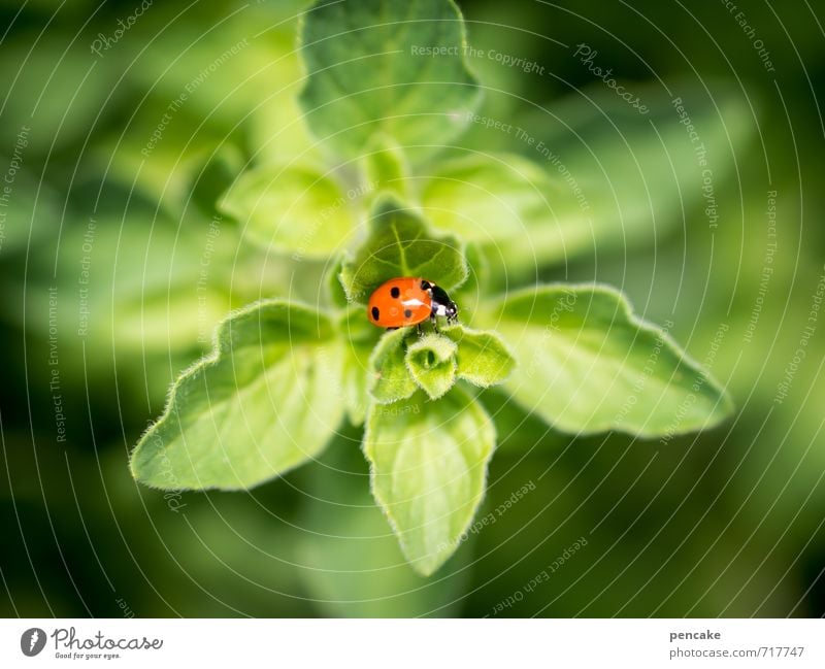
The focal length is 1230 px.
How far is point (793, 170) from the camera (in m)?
0.12
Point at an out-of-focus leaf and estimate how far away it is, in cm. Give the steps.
Pixel: (291, 209)
Edge pixels: (226, 192), (354, 226)
Apparent span = √((354 − 226)² + (226 − 192)²) = 132 px
True span ≈ 1.1 cm
Distance = focal length × true span / apparent span = 1230 × 1.1 / 132 = 10.2 cm
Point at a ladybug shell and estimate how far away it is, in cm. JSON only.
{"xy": [400, 302], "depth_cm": 9.7}
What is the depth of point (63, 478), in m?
0.12
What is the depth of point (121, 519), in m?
0.12
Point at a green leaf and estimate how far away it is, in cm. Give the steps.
Pixel: (602, 364)
Edge pixels: (487, 314), (724, 417)
Apparent span = √((724 − 487)² + (417 − 314)²) = 258 px
True span ≈ 2.1 cm
Distance = focal length × true span / apparent span = 1230 × 2.1 / 258 = 10.0 cm
